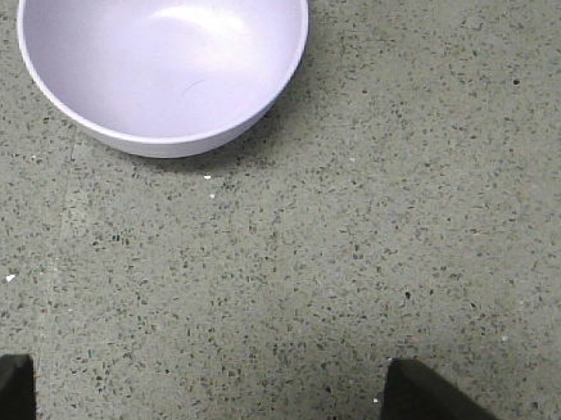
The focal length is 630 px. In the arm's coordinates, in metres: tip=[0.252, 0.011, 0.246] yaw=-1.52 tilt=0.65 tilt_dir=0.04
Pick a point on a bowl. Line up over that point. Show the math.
Bowl: pixel (164, 46)
Spot straight below the gripper: (199, 415)
Offset right in the picture ~ -0.023 m
Offset up in the picture ~ 0.192 m
Picture right, in the arm's axes = (cos(yaw), sin(yaw)) = (cos(-1.52), sin(-1.52)) = (0.051, -0.999)
Picture up, in the arm's axes = (-sin(yaw), cos(yaw)) = (0.999, 0.051)
Move = offset right * picture right + offset up * picture up = -0.023 * (0.051, -0.999) + 0.192 * (0.999, 0.051) = (0.191, 0.033) m
Target = tip + move = (0.252, 0.011) + (0.191, 0.033) = (0.443, 0.044) m
Distance to move = sqrt(0.191**2 + 0.033**2) = 0.194 m
Already lined up (within 0.02 m)? 0.194 >= 0.02, so no
